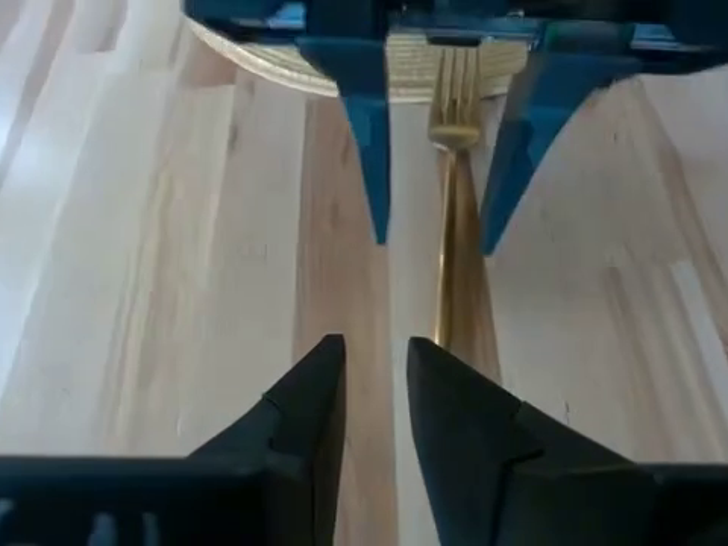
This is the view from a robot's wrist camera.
Report the depth value at the spot at (372, 178). Give it in centimetres.
Answer: The photo places the spot at (372, 178) at a depth of 18.5 cm.
What's the distance from my viewpoint to the spot at (454, 31) in centimetres?
Answer: The range from the camera to the spot at (454, 31) is 17.4 cm.
Is the spot at (272, 436) more in the foreground than the spot at (94, 102)?
Answer: yep
